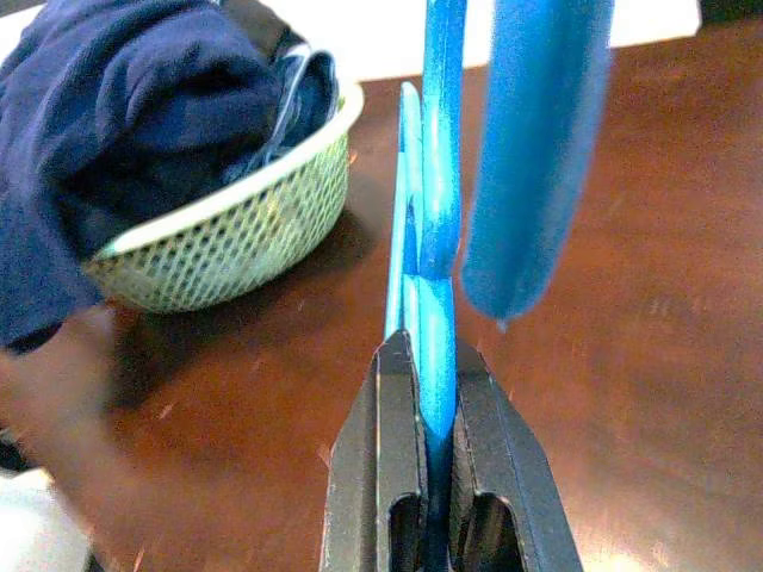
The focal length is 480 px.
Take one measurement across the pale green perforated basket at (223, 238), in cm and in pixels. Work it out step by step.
True size ~ 18.2 cm
Endpoints: (127, 302), (347, 157)
Apparent size = sqrt((347 - 127)**2 + (302 - 157)**2) = 263 px
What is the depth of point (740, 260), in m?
0.23
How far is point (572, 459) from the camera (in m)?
0.18
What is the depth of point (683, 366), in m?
0.20
